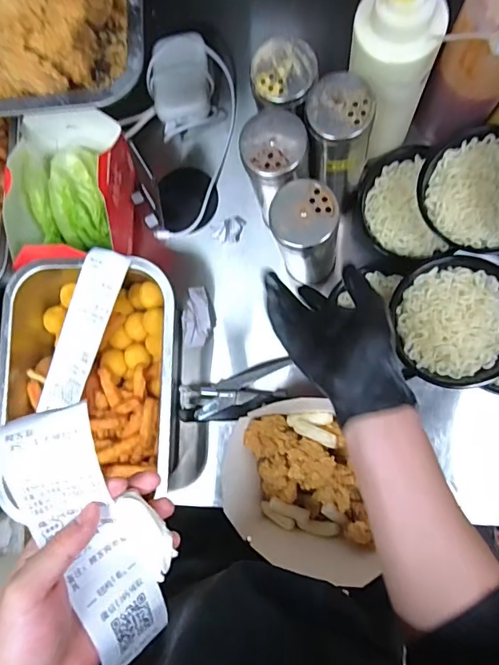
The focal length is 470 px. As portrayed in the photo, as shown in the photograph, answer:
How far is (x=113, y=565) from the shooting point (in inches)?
13.08

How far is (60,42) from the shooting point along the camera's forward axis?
352 mm

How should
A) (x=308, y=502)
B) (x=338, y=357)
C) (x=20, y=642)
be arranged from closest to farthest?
(x=20, y=642) < (x=338, y=357) < (x=308, y=502)

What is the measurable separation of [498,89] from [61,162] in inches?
19.82

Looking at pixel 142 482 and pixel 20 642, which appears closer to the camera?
pixel 20 642

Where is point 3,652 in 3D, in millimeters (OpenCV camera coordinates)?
(-143, 186, 272)

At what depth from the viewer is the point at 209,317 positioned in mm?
630

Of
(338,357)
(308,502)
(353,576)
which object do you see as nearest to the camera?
(338,357)

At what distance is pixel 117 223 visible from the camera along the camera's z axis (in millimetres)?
562

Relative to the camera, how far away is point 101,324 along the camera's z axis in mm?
546

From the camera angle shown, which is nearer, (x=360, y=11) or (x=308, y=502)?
(x=360, y=11)

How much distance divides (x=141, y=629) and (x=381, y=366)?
26.4cm

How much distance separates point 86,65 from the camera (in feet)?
1.234

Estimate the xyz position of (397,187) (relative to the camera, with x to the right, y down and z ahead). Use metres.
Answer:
(0.180, -0.176, 0.568)

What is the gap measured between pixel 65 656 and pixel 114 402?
323 millimetres

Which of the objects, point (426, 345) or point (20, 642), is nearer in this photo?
point (20, 642)

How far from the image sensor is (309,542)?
52.8cm

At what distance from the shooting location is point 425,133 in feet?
1.972

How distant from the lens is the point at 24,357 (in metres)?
0.589

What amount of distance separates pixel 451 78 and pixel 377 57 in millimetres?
111

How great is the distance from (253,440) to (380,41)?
0.422 meters

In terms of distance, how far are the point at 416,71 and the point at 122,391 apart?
0.472 m

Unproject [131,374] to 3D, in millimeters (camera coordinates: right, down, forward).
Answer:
(-151, 54, 598)
